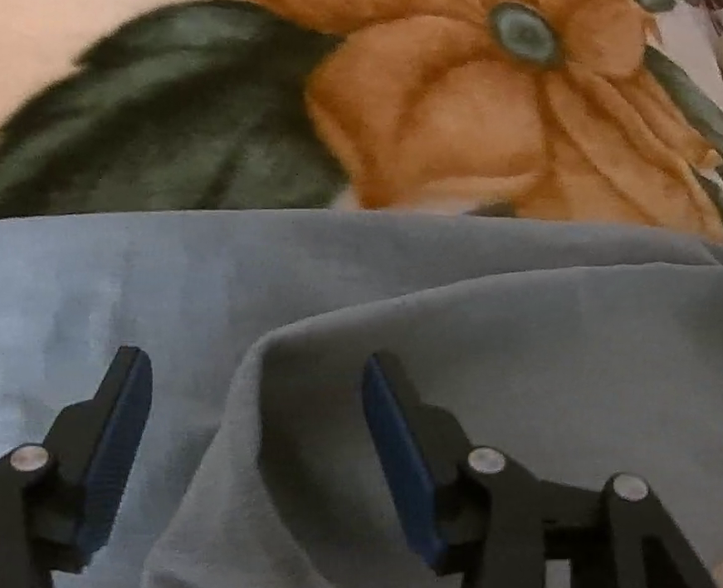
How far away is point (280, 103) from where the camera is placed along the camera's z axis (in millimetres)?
244

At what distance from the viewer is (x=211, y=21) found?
0.249m

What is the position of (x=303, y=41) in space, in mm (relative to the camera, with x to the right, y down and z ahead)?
(-30, -148, 271)

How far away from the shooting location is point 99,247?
0.168 meters

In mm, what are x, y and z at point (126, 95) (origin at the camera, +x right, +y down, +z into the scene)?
(-111, -95, 211)

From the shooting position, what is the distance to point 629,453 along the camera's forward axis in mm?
197

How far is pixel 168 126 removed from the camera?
212 millimetres

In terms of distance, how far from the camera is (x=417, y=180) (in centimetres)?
25.2

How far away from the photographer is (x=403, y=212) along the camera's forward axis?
0.727 ft

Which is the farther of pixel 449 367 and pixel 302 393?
pixel 449 367

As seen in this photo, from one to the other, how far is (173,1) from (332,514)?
10.79 inches

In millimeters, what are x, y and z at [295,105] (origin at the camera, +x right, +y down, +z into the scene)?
(-32, -96, 247)

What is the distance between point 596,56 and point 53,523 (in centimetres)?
49.5

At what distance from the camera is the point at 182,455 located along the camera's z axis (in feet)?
0.503

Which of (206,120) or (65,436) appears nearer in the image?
(65,436)

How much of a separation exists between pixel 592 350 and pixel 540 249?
0.053m

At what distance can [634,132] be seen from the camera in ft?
1.218

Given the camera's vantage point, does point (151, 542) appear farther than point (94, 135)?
No

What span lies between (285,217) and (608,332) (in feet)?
0.506

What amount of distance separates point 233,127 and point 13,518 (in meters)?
0.204

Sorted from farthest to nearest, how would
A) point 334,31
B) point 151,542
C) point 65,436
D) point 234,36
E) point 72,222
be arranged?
1. point 334,31
2. point 234,36
3. point 72,222
4. point 151,542
5. point 65,436

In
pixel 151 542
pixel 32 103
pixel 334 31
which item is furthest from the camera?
pixel 334 31

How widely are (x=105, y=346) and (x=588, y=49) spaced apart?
45.1 centimetres
